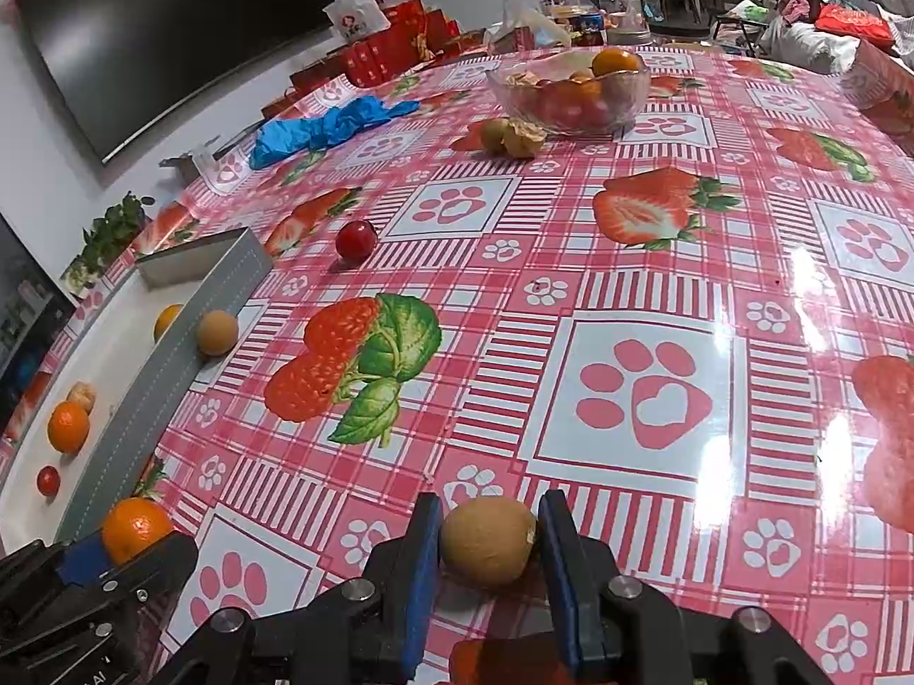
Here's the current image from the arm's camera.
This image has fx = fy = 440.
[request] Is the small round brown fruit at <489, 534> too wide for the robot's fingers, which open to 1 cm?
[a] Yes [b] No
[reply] [a] Yes
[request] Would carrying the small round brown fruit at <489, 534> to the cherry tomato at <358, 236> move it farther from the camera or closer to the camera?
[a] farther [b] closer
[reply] [a] farther
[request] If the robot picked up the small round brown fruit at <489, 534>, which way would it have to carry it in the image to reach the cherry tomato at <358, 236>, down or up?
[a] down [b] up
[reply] [b] up
